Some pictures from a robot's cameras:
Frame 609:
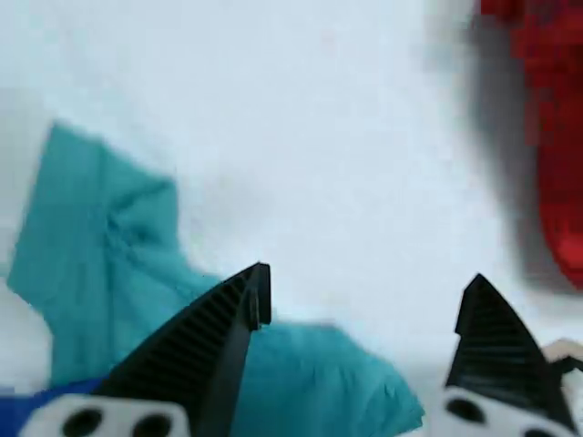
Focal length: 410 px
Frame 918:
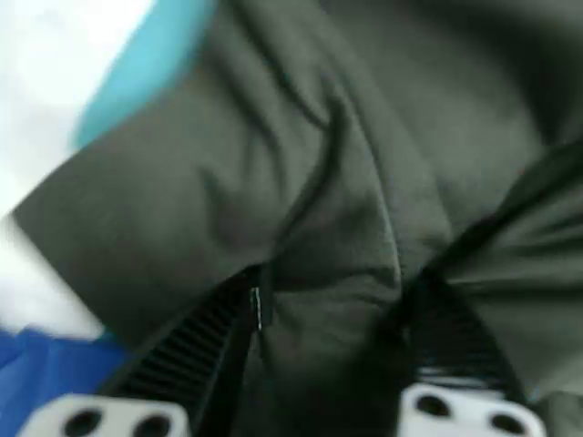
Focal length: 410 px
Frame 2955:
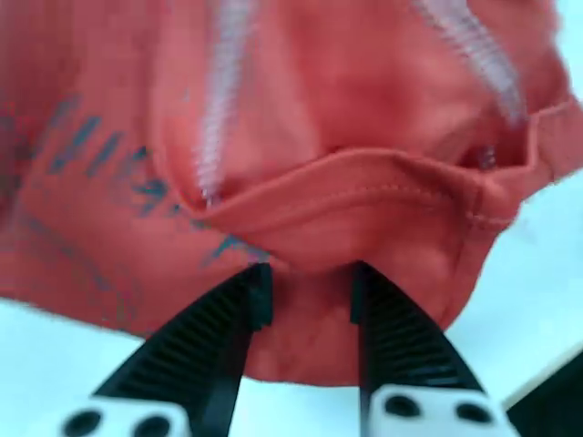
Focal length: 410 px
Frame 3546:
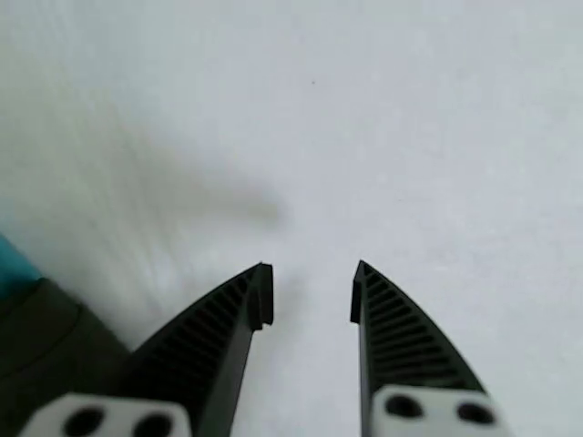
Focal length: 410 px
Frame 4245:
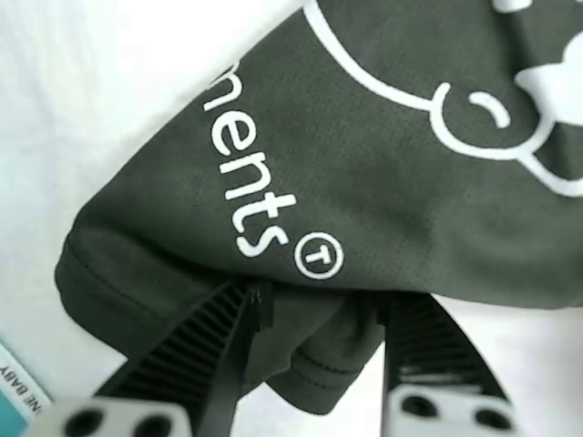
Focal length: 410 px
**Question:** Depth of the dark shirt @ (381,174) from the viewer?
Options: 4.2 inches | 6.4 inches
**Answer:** 4.2 inches

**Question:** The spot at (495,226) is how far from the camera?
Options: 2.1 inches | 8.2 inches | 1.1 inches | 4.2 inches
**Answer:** 4.2 inches

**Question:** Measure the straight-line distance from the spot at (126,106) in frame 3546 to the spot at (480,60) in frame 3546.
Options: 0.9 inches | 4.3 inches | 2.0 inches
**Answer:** 4.3 inches

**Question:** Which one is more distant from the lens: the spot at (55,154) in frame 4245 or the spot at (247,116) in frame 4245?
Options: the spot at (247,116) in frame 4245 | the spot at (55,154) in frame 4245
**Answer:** the spot at (55,154) in frame 4245

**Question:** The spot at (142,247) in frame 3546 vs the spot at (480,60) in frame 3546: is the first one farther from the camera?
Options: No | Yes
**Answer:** Yes

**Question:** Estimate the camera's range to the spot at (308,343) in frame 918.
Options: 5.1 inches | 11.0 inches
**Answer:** 5.1 inches

